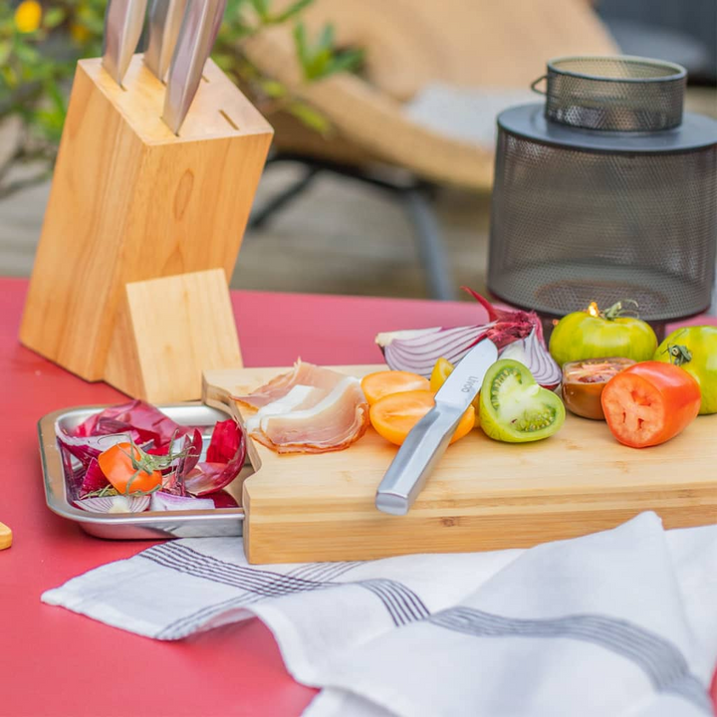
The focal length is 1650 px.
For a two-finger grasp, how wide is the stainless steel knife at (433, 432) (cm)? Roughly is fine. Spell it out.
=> Two centimetres
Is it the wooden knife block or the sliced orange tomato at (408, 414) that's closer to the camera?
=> The sliced orange tomato
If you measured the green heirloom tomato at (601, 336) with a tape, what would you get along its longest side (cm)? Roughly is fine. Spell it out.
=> Seven centimetres
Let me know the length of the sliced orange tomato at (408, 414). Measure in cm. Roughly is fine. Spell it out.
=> Seven centimetres
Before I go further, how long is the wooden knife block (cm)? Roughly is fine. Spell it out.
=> Twenty-five centimetres
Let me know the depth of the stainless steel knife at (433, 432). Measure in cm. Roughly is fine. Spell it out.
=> One hundred centimetres
